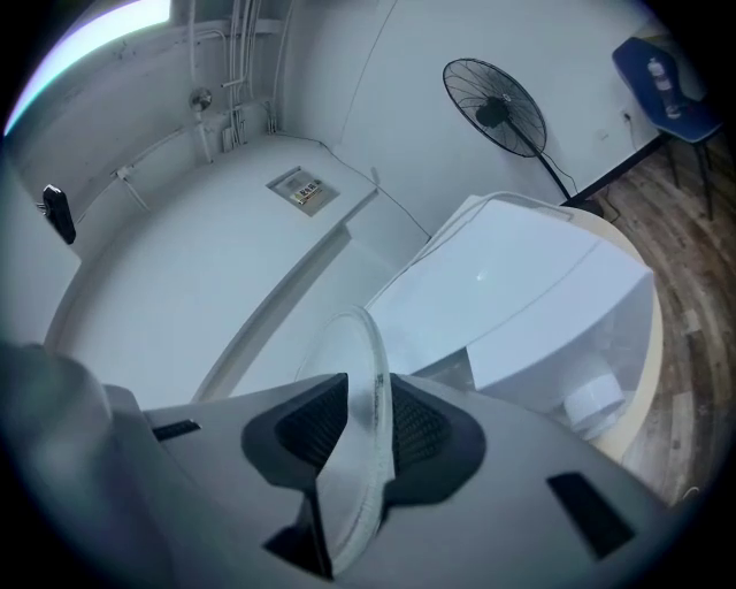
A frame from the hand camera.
Is the camera more than 170 cm away from pixel 263,215?
a: Yes b: No
=> b
Please estimate how far pixel 263,163 lies from pixel 336,212.
a: 94 cm b: 44 cm
=> a
What's the camera's distance to pixel 372,268?
a: 156 cm b: 400 cm c: 250 cm
=> a
Are the camera and pixel 336,212 separated by more than 300 cm?
a: Yes b: No
=> b
Does pixel 257,209 lie beyond 200 cm of the camera?
a: No b: Yes
=> a
Estimate depth: pixel 263,163.
a: 72 cm b: 133 cm
=> b
depth of pixel 377,272
a: 59 cm b: 96 cm c: 157 cm
=> c
